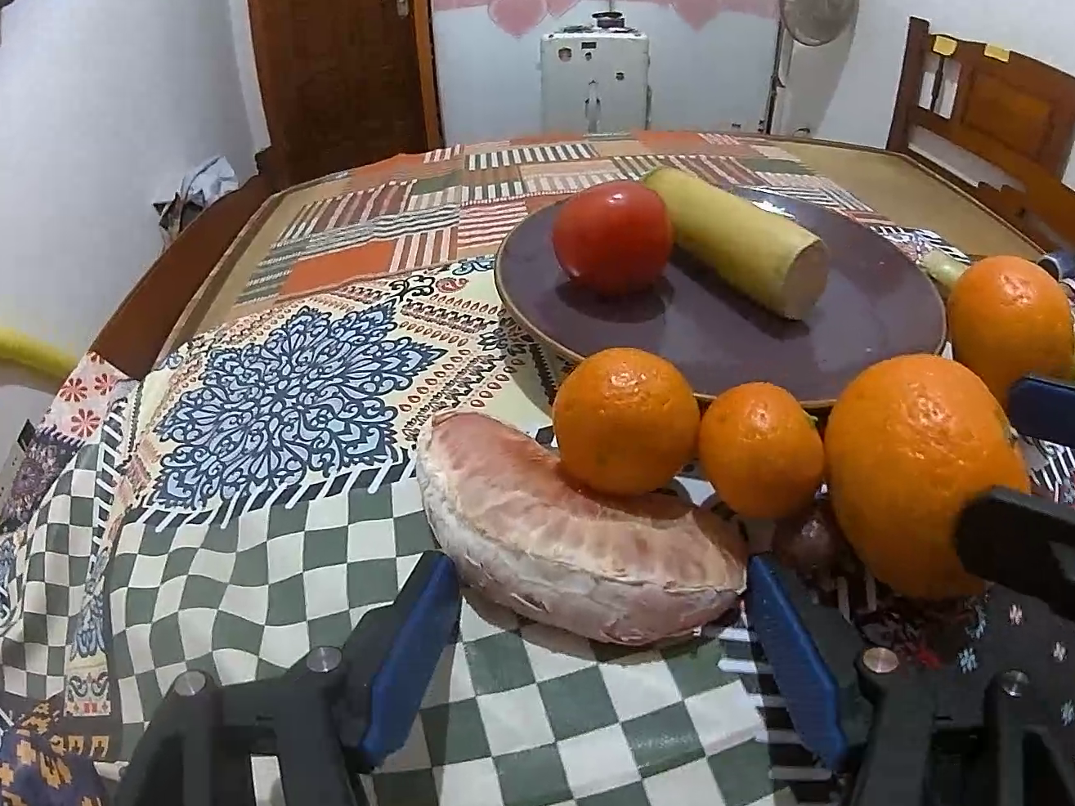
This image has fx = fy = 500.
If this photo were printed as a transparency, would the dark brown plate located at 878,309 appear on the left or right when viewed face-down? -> left
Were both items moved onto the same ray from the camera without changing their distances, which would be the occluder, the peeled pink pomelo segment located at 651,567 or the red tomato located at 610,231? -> the peeled pink pomelo segment
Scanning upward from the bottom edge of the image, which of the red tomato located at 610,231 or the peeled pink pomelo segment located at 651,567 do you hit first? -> the peeled pink pomelo segment
